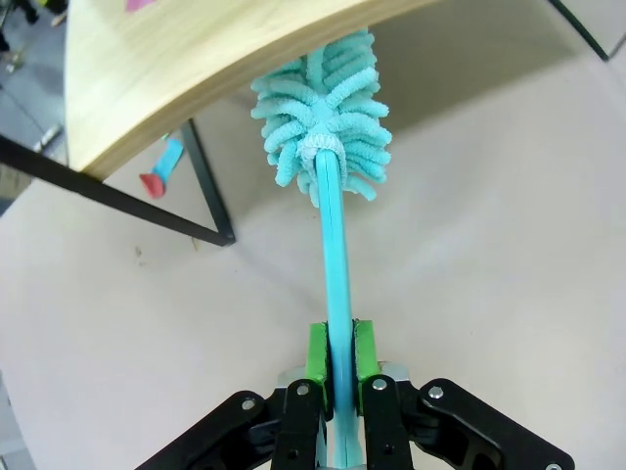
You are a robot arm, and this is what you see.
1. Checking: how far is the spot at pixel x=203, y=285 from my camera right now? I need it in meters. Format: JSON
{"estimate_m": 0.270}
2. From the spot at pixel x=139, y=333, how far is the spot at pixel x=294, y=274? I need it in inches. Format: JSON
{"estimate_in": 5.9}
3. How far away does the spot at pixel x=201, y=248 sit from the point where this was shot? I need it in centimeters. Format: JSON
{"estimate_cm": 27.5}
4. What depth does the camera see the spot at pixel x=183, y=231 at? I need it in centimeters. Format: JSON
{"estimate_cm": 20.5}
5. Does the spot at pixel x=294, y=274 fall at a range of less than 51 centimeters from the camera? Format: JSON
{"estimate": true}
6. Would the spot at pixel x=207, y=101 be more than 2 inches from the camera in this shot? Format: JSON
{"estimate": true}
